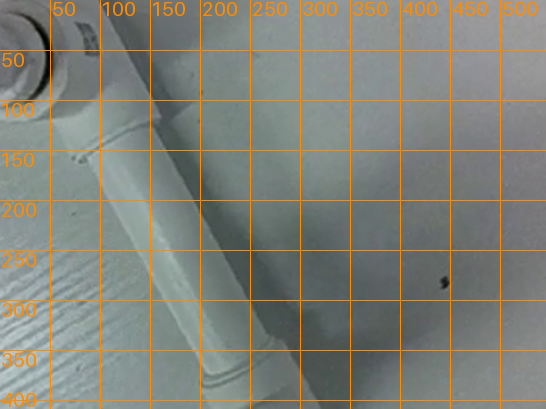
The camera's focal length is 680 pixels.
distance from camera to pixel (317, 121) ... 10.1 inches
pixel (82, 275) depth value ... 9.7 inches
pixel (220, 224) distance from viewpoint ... 9.9 inches
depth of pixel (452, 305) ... 10.3 inches
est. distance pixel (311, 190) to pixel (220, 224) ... 1.4 inches
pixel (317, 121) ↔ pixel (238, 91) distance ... 1.2 inches
